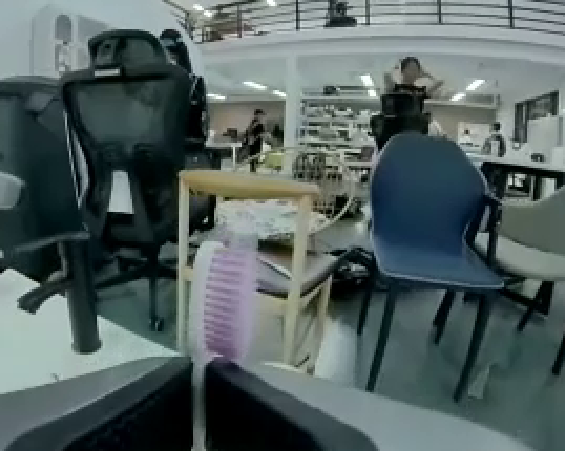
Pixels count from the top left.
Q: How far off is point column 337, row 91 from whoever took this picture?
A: 6.180 m
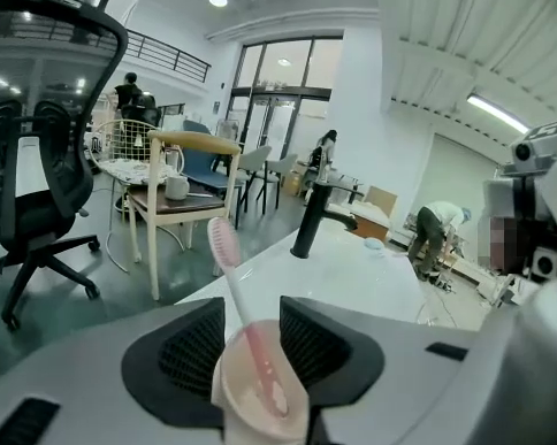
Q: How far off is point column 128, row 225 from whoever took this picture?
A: 0.999 m
